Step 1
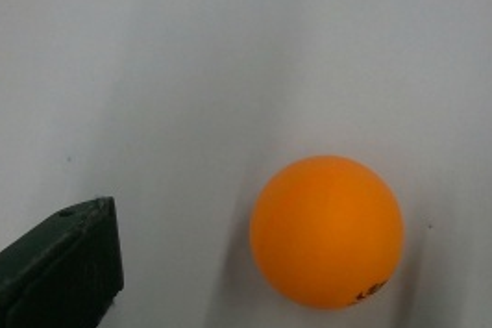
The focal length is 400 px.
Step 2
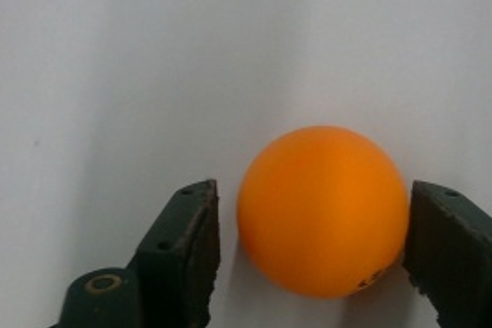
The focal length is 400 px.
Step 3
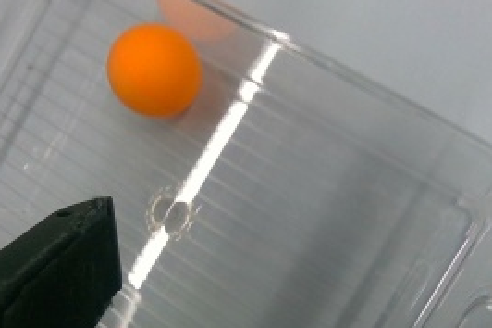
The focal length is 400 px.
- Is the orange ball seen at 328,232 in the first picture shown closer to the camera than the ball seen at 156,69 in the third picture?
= yes
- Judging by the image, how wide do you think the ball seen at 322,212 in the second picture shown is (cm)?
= 3.6
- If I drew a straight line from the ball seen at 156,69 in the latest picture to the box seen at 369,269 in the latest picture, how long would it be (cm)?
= 12.9
